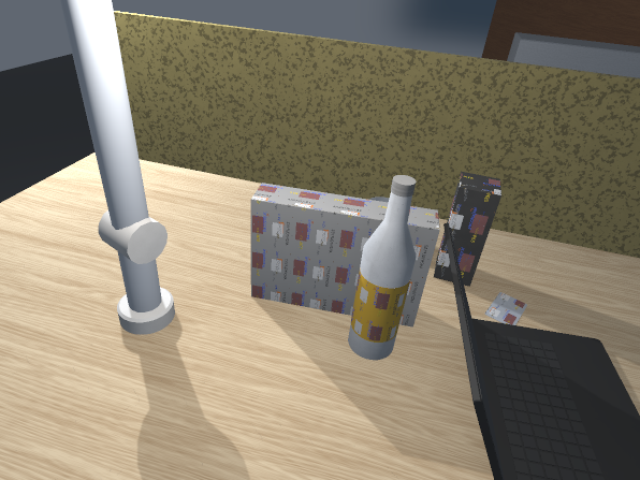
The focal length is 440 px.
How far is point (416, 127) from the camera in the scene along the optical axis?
116.8 cm

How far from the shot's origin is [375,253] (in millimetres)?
613

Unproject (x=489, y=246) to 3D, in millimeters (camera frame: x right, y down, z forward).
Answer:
(388, 15, 1020)

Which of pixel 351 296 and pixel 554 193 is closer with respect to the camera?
pixel 351 296

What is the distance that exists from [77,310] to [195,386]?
26.8 centimetres

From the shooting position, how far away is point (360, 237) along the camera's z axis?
2.293 feet

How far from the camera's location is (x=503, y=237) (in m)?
1.056

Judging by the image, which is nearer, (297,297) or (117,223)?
(117,223)

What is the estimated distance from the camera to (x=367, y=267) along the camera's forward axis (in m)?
0.628

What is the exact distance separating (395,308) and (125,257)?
15.97 inches

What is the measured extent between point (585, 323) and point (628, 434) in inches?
9.49

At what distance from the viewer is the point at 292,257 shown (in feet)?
2.438

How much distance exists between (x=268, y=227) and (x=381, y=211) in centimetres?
18.3

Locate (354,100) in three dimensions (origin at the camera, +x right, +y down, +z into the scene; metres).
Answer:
(0.093, -0.371, 1.171)

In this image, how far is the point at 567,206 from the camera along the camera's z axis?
1177 millimetres

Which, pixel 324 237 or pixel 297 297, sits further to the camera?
pixel 297 297

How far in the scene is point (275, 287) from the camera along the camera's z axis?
2.580 ft
